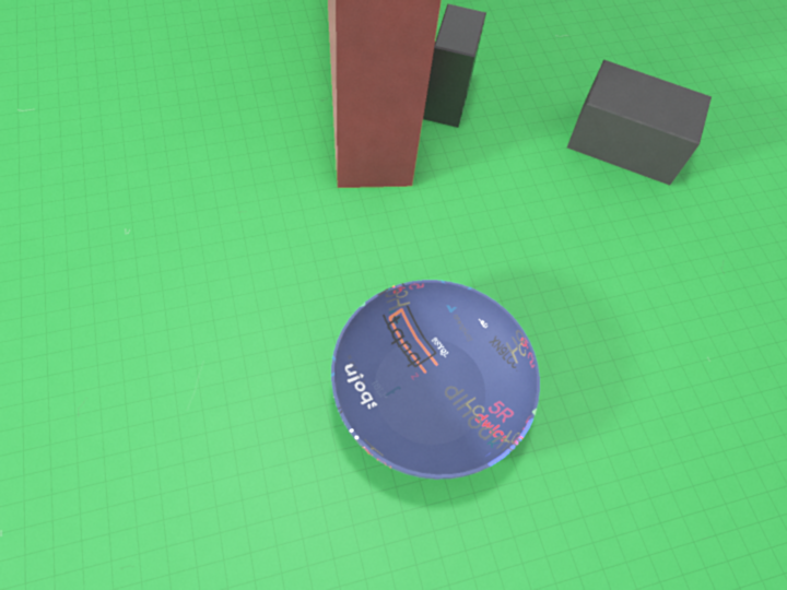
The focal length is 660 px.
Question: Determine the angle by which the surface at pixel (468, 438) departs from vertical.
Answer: Roughly 63°

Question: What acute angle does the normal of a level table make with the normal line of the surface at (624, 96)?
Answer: Roughly 0°

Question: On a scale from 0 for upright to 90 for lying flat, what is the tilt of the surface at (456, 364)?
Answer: Roughly 90°

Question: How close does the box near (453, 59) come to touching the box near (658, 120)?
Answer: Roughly 63 mm

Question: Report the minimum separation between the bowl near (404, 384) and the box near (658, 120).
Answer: Roughly 127 mm

